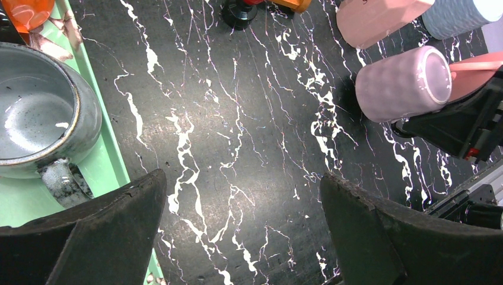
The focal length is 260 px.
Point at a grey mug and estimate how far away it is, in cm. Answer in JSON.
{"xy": [49, 105], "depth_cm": 23.4}
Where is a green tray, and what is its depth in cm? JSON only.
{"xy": [28, 203], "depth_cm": 22.8}
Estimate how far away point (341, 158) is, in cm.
38.1
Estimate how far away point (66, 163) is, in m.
0.185
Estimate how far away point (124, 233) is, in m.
0.099
